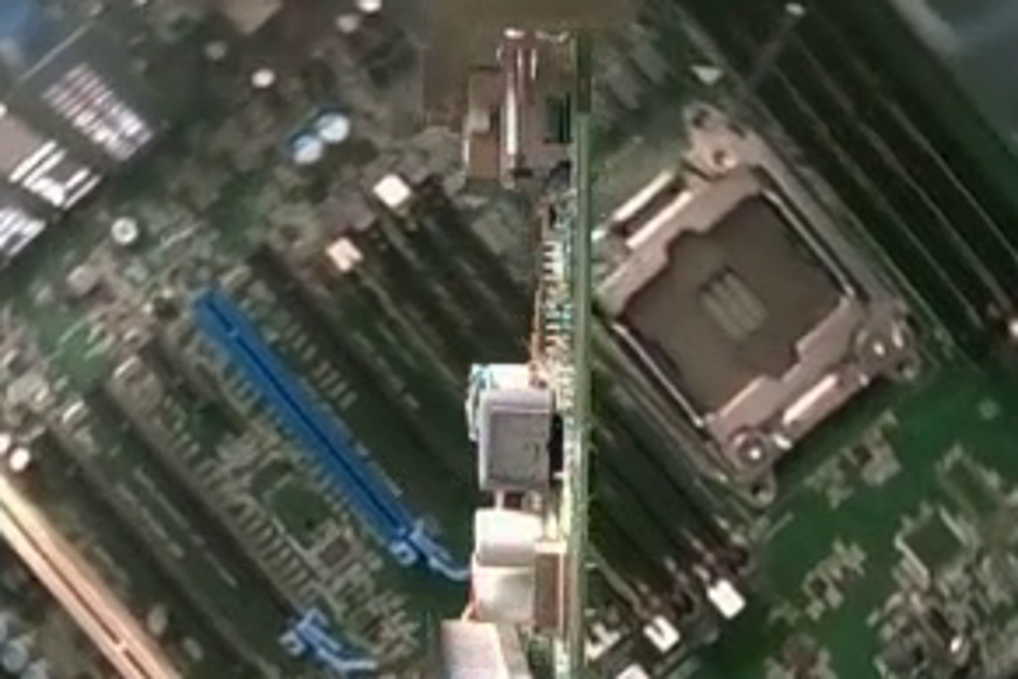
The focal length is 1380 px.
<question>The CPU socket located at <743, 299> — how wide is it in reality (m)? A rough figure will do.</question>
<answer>0.08 meters</answer>
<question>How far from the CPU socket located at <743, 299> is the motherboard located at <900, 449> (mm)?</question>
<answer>64 millimeters</answer>
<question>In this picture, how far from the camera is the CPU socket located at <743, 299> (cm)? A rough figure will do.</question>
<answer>40 centimeters</answer>
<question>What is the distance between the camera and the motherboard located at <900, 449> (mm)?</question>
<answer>403 millimeters</answer>
